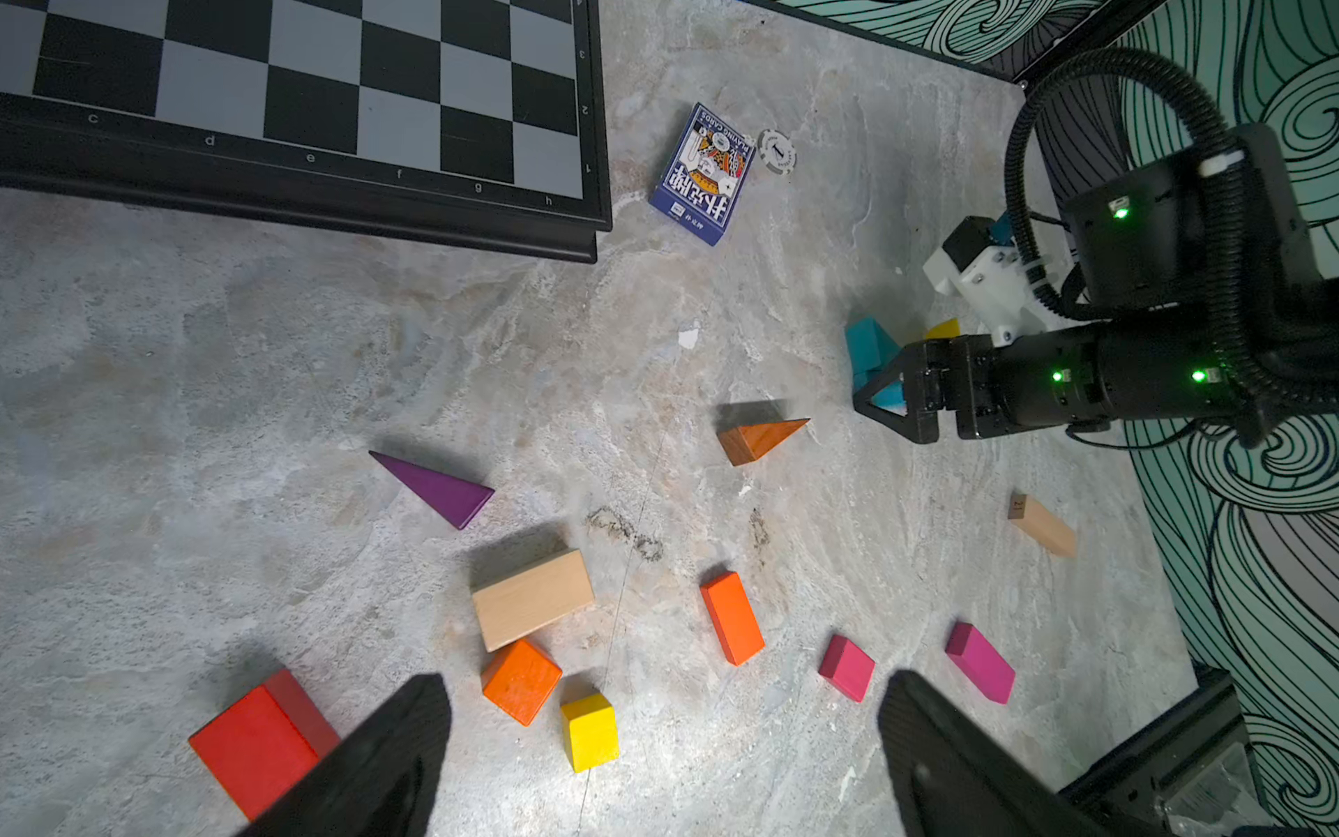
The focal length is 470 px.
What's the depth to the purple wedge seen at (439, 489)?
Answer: 0.24m.
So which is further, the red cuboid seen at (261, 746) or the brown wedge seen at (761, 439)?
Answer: The brown wedge.
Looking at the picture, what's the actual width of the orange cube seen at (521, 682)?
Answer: 0.03m.
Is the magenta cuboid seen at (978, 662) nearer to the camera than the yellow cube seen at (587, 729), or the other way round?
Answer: The yellow cube.
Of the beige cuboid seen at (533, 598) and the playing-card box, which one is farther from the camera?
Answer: The playing-card box.
